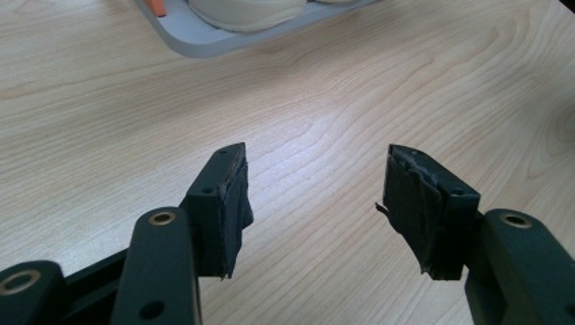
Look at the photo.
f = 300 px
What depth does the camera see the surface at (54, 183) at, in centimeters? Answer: about 13.9 centimeters
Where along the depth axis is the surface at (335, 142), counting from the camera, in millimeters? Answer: about 198 millimeters
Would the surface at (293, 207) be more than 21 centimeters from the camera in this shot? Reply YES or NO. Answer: NO
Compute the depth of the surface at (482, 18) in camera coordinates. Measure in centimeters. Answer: about 34.0 centimeters
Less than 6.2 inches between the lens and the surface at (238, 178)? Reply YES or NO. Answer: YES
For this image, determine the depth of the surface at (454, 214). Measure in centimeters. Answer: about 7.2 centimeters
